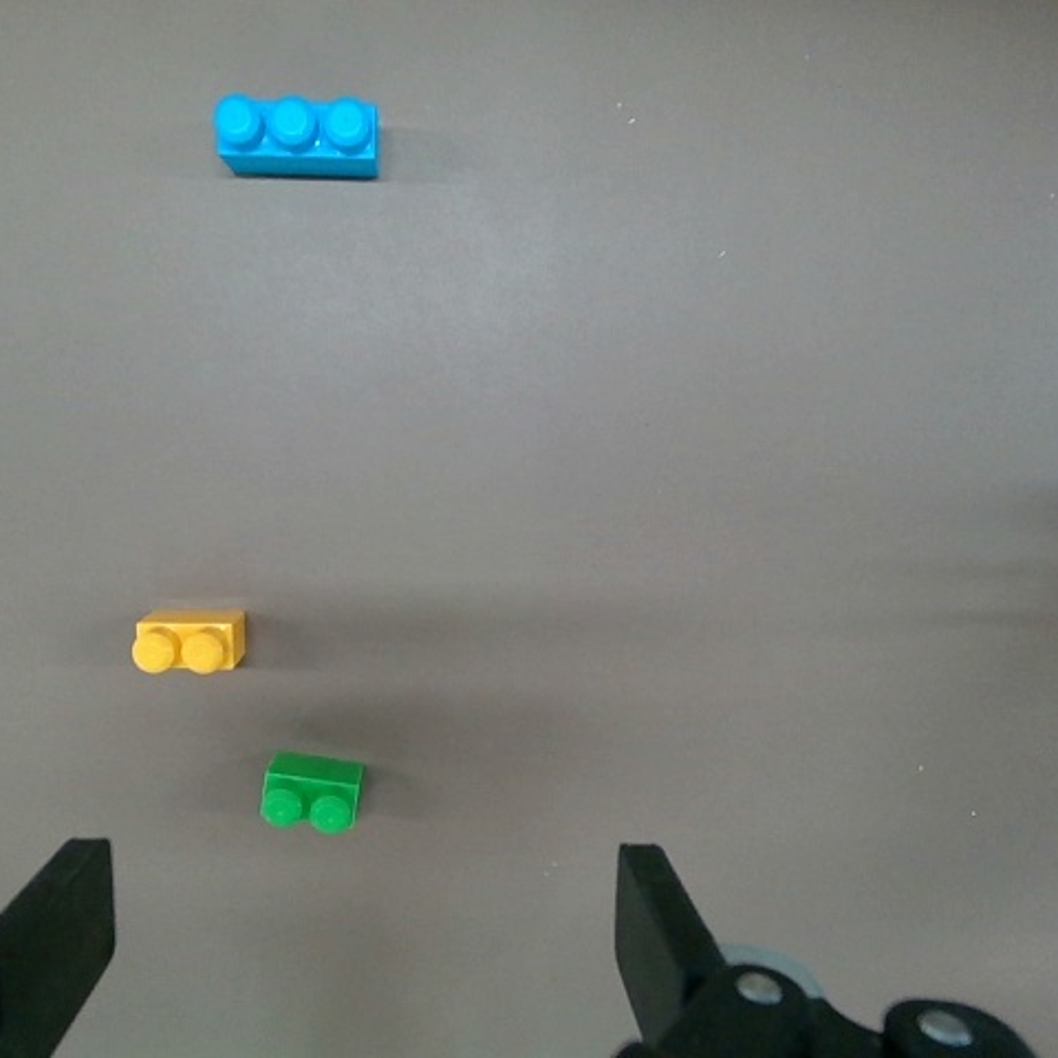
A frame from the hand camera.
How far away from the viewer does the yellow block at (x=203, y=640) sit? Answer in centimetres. 52.7 cm or so.
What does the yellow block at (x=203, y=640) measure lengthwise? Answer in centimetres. 6.6 cm, roughly.
